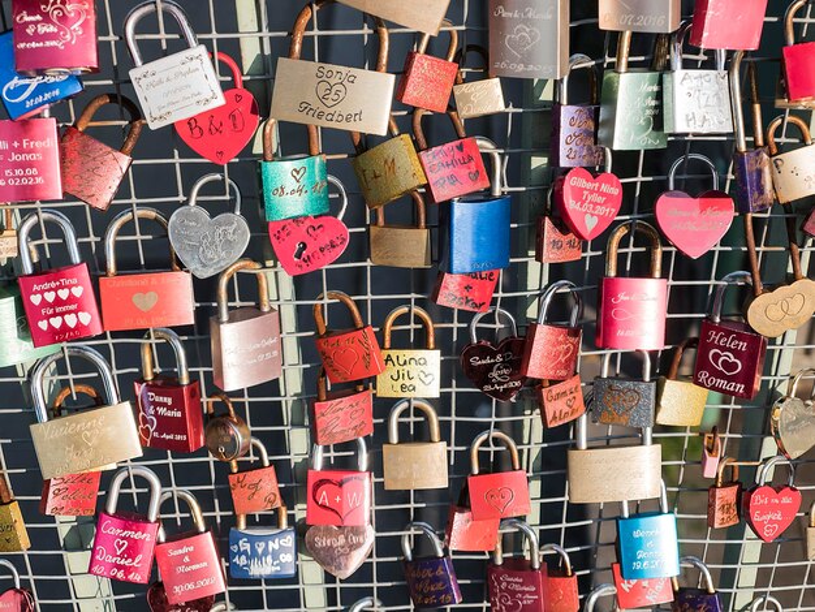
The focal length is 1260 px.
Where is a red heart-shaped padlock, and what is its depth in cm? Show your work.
Location: (223, 123)
Endpoints: (202, 156), (242, 77)
Size in the image = √((242 - 202)² + (156 - 77)²) = 89 px
Physical size ≈ 4.5 cm
Distance = focal length × physical size / size in the image = 1260 × 4.5 / 89 = 63.7 cm
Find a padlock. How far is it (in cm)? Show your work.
Location: (744, 156)
Endpoints: (740, 51), (755, 211)
Size in the image = √((755 - 740)² + (211 - 51)²) = 161 px
Physical size ≈ 8.3 cm
Distance = focal length × physical size / size in the image = 1260 × 8.3 / 161 = 65.0 cm
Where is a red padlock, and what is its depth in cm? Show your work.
Location: (56, 289)
Endpoints: (39, 211), (68, 339)
Size in the image = √((68 - 39)² + (339 - 211)²) = 131 px
Physical size ≈ 6.6 cm
Distance = focal length × physical size / size in the image = 1260 × 6.6 / 131 = 63.5 cm
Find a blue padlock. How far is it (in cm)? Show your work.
Location: (477, 225)
Endpoints: (464, 272), (496, 147)
Size in the image = √((496 - 464)² + (272 - 147)²) = 129 px
Physical size ≈ 6.6 cm
Distance = focal length × physical size / size in the image = 1260 × 6.6 / 129 = 64.5 cm
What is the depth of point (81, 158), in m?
0.627
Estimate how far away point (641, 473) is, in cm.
69.4
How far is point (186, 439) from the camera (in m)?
0.662
